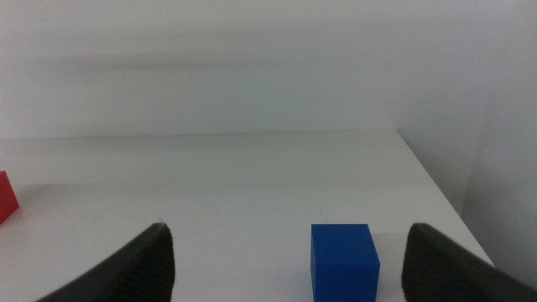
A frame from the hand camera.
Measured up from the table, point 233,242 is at 0.000 m.
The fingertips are 0.180 m off the table.
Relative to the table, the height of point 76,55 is 0.141 m.
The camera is 0.262 m above the table.
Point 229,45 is 0.151 m above the table.
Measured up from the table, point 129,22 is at 0.189 m.
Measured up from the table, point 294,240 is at 0.000 m.
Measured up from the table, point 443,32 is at 0.159 m.
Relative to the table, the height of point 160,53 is 0.141 m.
